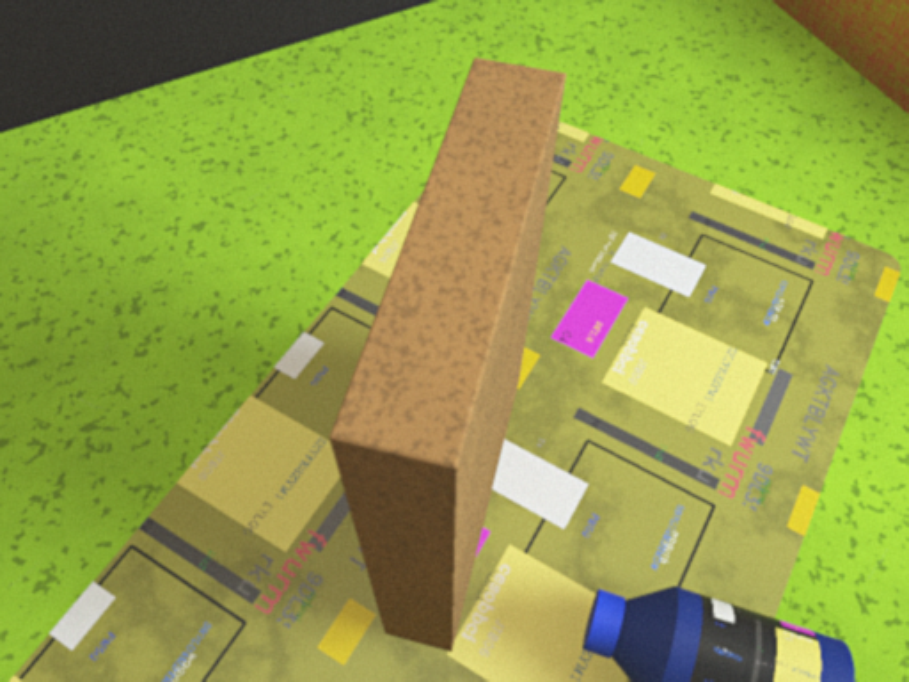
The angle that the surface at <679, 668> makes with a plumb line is 57°.
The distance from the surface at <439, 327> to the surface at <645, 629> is 214 mm.
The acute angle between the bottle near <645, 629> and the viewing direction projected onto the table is 72°.
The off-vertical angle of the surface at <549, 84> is 90°.
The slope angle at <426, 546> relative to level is 90°.
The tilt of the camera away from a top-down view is 33°.
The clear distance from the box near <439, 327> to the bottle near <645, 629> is 63 mm.
